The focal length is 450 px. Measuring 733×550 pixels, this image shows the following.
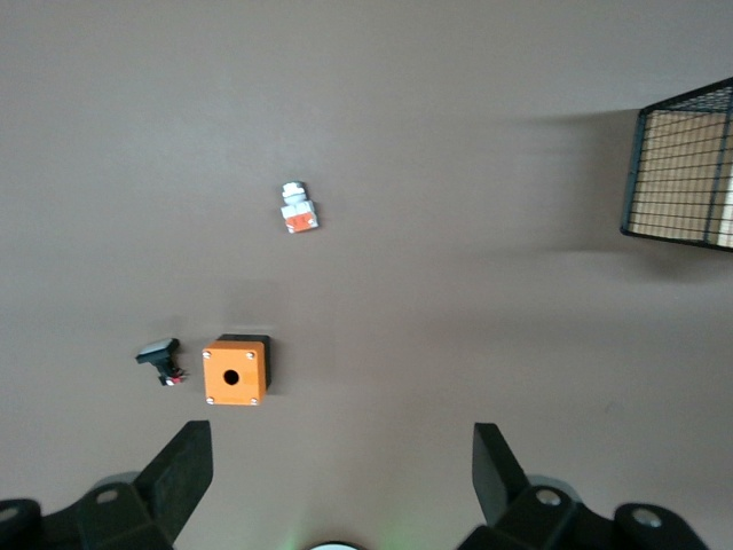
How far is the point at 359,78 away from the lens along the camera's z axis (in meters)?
0.559

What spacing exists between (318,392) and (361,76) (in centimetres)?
43.3

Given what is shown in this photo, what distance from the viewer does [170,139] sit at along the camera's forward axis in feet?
1.914

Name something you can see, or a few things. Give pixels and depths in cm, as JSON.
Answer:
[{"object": "orange box", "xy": [237, 369], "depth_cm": 57.7}]

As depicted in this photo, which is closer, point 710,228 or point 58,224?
point 710,228

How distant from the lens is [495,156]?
56.9 cm

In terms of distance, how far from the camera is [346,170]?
581mm

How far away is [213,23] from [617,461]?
81.5 centimetres

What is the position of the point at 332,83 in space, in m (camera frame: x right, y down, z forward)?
(-0.047, -0.250, 0.561)

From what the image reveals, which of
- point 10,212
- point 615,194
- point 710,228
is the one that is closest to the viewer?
point 710,228

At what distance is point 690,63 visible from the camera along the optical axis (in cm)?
53.8

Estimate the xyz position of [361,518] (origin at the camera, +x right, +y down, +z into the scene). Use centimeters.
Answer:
(-1.4, 36.8, 68.0)

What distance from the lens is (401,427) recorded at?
64.8 cm

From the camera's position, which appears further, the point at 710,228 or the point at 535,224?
the point at 535,224

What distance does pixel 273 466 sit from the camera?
0.670 m

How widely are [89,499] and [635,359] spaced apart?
2.201ft

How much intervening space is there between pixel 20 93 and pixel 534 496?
75.1 centimetres

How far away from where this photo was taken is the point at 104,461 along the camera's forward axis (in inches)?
26.83
